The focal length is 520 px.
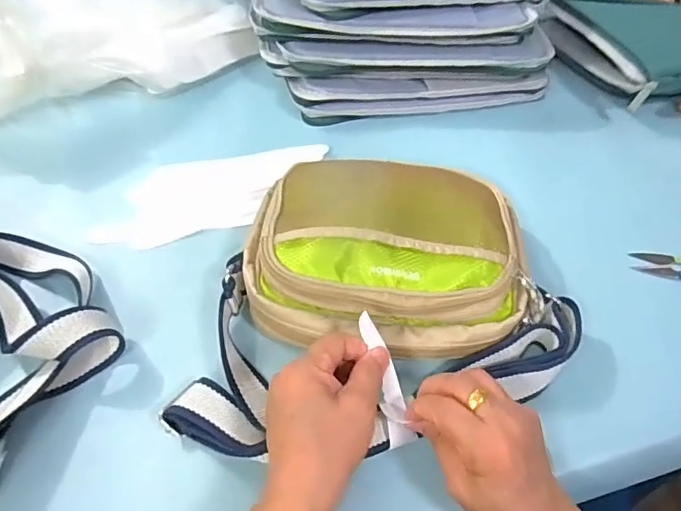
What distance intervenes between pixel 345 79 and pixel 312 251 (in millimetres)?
261

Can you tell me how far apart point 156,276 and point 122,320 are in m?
0.047

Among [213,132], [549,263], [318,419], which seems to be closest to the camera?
[318,419]

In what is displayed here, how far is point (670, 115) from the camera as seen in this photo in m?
0.603

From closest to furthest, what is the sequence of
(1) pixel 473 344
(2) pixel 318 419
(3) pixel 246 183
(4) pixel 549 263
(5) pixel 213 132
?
1. (2) pixel 318 419
2. (1) pixel 473 344
3. (4) pixel 549 263
4. (3) pixel 246 183
5. (5) pixel 213 132

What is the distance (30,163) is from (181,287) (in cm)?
22.4

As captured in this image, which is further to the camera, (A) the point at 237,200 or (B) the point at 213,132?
(B) the point at 213,132

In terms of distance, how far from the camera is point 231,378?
0.376m

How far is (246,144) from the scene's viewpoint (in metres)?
0.574

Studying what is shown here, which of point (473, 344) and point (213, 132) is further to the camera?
point (213, 132)

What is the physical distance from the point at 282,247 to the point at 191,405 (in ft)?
0.411

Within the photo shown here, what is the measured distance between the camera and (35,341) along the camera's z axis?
37.7 centimetres

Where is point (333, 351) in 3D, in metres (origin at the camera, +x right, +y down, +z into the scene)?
(-0.004, 0.059, 0.326)

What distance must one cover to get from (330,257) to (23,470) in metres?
0.246

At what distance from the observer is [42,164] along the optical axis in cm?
54.2

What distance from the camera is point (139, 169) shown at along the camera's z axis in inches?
21.41

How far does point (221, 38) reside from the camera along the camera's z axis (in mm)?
644

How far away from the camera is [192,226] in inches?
19.73

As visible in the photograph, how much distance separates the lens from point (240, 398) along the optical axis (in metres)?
0.368

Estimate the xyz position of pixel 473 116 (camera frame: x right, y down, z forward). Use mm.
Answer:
(157, -164, 609)

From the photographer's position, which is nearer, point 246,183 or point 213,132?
point 246,183

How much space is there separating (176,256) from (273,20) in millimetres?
276

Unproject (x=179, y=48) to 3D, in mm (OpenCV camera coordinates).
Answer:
(-186, -240, 625)
